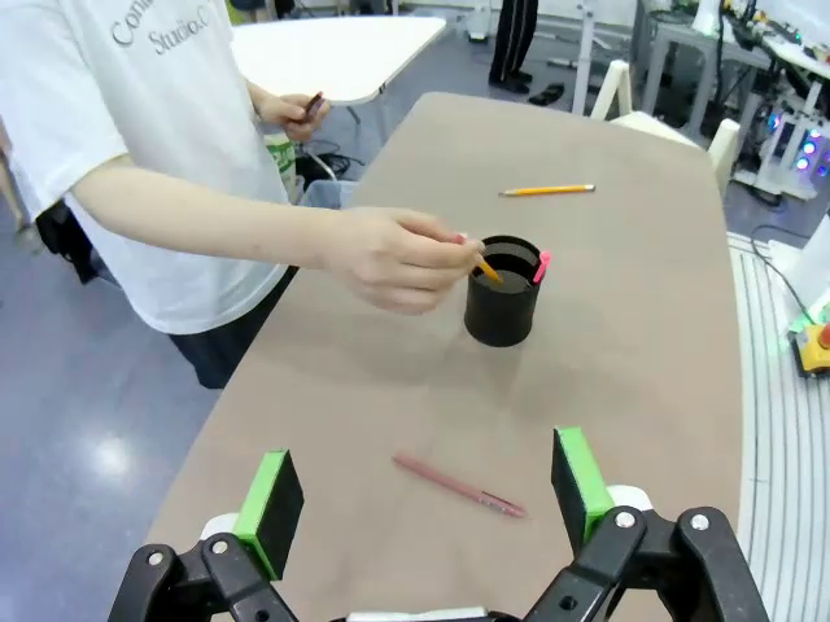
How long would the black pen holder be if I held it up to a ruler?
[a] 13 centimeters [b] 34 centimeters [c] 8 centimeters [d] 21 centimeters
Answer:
[a] 13 centimeters
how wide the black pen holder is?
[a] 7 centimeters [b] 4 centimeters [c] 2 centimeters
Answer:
[a] 7 centimeters
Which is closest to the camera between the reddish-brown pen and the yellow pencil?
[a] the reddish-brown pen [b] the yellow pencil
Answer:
[a] the reddish-brown pen
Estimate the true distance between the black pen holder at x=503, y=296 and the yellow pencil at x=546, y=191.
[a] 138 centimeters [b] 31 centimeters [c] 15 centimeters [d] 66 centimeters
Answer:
[b] 31 centimeters
